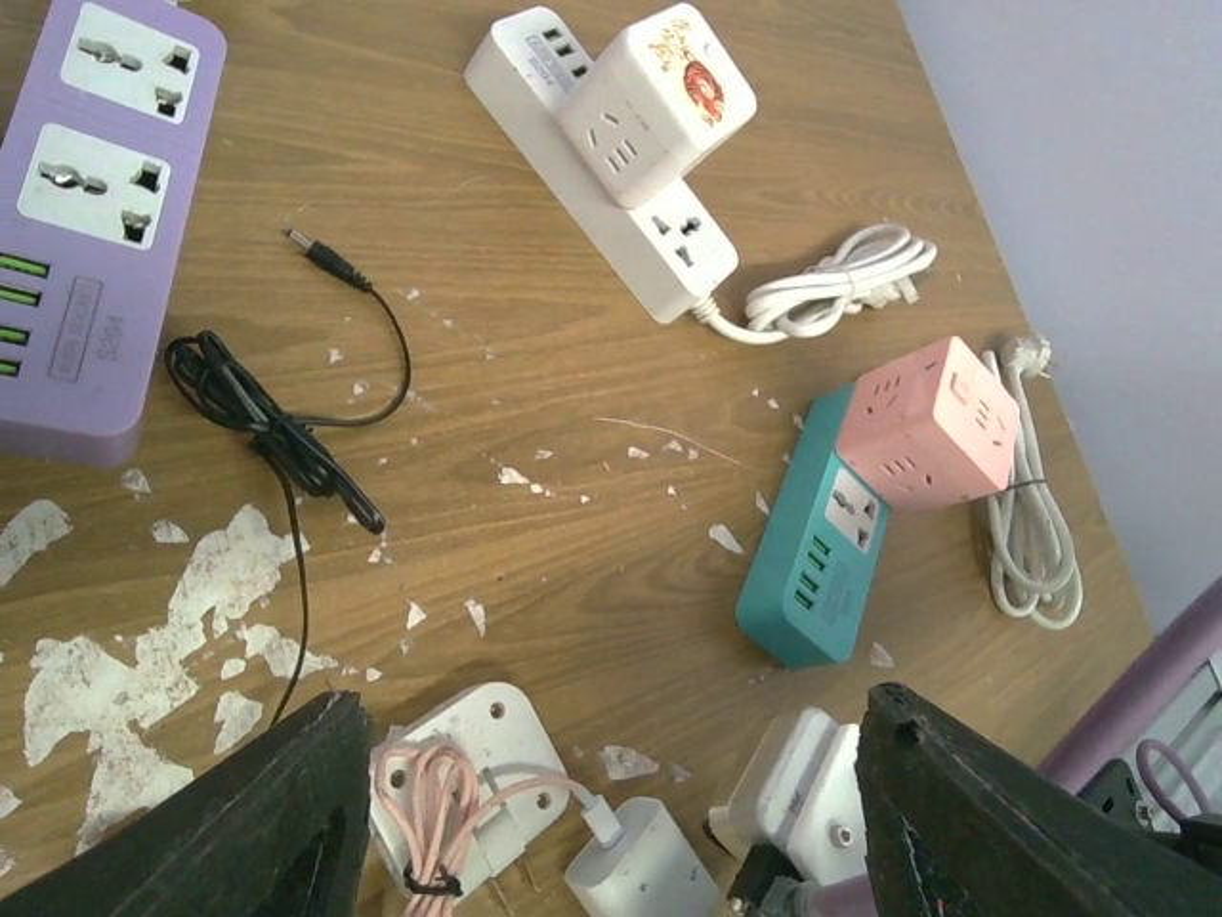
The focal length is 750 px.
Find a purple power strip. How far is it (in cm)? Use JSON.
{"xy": [86, 297], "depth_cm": 21.5}
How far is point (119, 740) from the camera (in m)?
0.21
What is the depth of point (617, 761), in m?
0.30
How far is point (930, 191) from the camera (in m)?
0.59
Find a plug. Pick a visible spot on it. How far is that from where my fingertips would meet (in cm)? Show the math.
Where the fingertips would meet: pixel (614, 735), depth ≈ 9.5 cm
Plug: pixel (663, 96), depth ≈ 29.7 cm
Forward = object depth - fingertip depth = 29.7 - 9.5 = 20.2 cm
Right of the fingertips ≈ 2.1 cm
Down from the fingertips ≈ -18.1 cm
Total distance = √(forward² + right² + down²) = √(20.2² + 2.1² + (-18.1)²) = 27.2 cm
